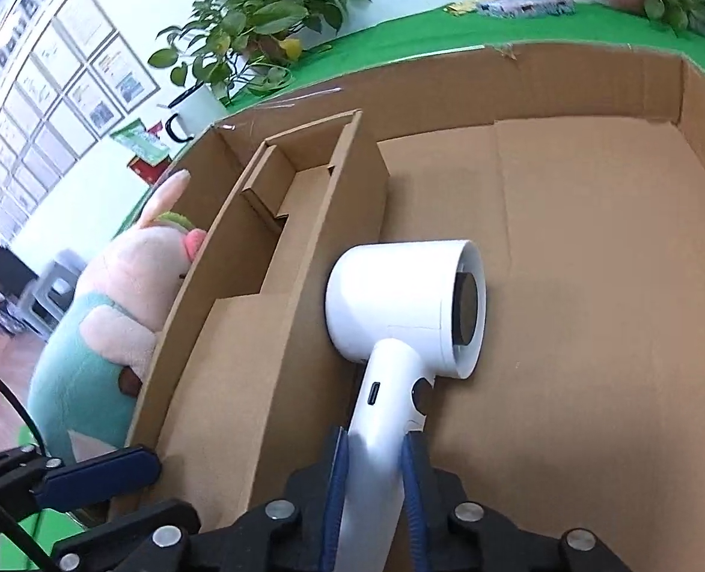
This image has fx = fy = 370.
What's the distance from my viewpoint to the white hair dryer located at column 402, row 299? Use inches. about 5.5 inches
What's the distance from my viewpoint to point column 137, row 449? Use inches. about 5.1 inches
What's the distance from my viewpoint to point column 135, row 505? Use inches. about 5.0 inches
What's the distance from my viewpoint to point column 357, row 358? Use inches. about 6.2 inches
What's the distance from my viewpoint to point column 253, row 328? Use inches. about 6.6 inches
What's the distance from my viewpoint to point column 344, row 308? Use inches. about 6.0 inches
